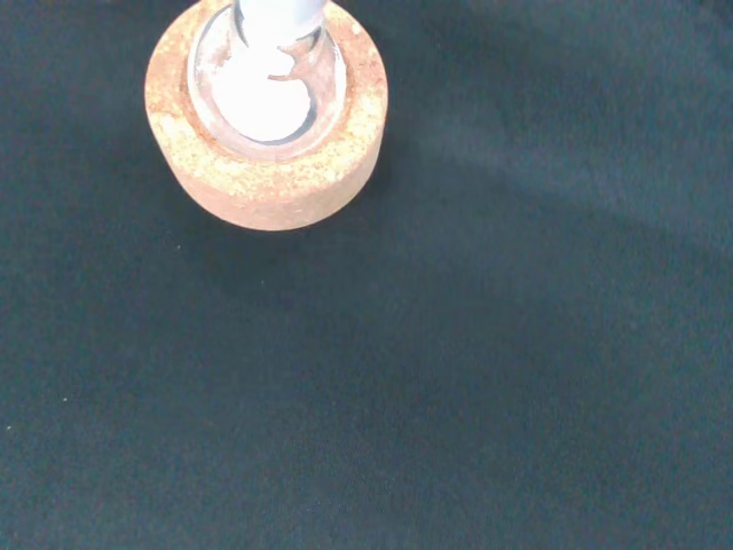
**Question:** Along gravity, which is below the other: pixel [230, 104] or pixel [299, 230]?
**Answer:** Pixel [299, 230] is lower.

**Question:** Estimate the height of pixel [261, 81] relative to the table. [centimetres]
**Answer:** It's 4.5cm up.

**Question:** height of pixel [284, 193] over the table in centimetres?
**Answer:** It's 2.8cm up.

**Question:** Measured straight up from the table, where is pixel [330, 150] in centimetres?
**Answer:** It's 2.8cm up.

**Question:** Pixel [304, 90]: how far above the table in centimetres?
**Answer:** It's 3.9cm up.

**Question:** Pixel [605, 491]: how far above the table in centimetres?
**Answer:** Its height is 0.0cm.

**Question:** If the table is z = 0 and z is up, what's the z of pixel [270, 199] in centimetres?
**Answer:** Its height is 2.7cm.

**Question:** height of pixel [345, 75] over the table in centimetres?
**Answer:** Its height is 3.1cm.

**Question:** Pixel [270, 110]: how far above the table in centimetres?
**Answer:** Its height is 3.7cm.

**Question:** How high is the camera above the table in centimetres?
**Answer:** It's 23.7cm up.

